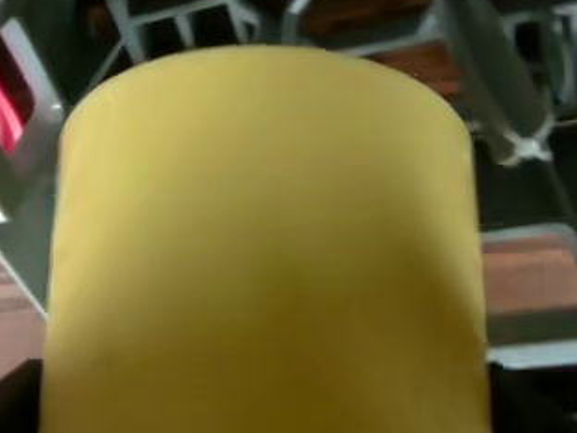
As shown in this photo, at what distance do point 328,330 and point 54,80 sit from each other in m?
0.11

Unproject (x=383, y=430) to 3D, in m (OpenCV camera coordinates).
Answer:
(0.010, 0.024, 0.069)

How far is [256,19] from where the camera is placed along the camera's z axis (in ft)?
0.60

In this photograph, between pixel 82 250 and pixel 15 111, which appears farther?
pixel 15 111

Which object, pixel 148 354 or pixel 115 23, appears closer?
pixel 148 354

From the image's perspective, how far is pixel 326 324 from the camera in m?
0.07

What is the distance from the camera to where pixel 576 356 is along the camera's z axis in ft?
0.47

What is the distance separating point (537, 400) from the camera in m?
0.08

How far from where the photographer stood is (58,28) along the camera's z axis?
0.16 metres

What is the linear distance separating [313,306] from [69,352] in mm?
32

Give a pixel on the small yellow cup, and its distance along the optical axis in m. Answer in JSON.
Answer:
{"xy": [267, 265], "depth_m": 0.069}

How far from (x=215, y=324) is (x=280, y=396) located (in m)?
0.01

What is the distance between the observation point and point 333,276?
0.07 meters

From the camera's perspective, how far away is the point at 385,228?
7.3cm

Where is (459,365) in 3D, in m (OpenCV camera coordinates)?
(0.022, 0.019, 0.079)

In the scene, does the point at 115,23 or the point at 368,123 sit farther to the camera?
the point at 115,23

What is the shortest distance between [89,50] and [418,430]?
0.491ft

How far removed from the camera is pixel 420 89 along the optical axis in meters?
0.08
